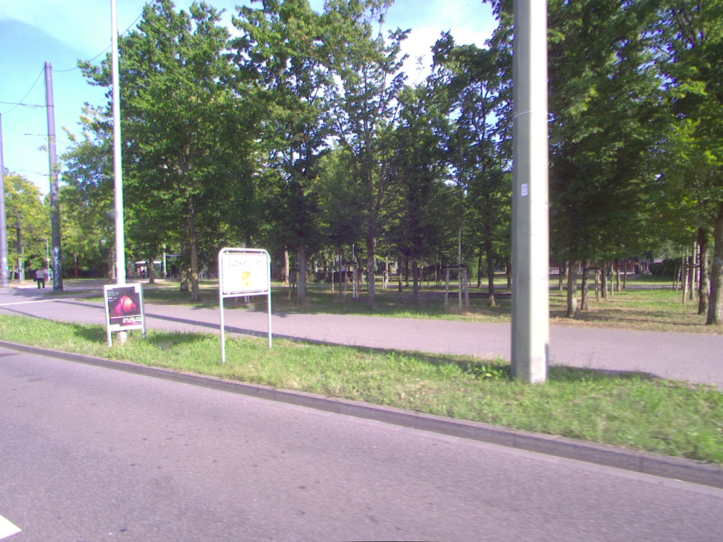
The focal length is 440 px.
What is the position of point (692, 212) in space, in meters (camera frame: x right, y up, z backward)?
(7.83, 1.32, -10.05)

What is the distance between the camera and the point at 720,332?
318 inches

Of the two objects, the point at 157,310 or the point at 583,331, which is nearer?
the point at 583,331

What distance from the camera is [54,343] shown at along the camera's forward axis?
9631 millimetres

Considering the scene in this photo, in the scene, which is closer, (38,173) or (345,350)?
(345,350)

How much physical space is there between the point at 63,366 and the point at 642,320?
11875 millimetres

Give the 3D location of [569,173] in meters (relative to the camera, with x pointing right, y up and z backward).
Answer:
(4.81, 2.18, -10.05)

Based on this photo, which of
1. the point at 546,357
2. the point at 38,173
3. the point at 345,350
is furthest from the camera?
the point at 38,173

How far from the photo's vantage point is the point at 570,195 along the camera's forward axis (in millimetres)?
8951

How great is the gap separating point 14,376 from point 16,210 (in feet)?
153

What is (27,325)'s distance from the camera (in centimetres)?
1256

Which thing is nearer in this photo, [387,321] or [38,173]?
[387,321]

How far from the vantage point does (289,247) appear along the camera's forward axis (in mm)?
16048

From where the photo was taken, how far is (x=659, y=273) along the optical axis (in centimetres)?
3951

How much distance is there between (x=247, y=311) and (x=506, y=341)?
8.50 m

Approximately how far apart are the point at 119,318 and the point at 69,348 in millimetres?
1046

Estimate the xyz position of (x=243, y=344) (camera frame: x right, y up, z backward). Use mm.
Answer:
(-2180, -1315, -8378)

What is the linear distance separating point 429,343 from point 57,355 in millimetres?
7232

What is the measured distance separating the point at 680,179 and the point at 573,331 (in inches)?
129

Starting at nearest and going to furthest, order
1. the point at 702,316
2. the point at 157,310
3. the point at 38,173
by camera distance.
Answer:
the point at 702,316 → the point at 157,310 → the point at 38,173

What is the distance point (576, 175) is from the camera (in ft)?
34.1

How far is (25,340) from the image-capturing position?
10240 mm

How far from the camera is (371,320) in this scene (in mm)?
11204
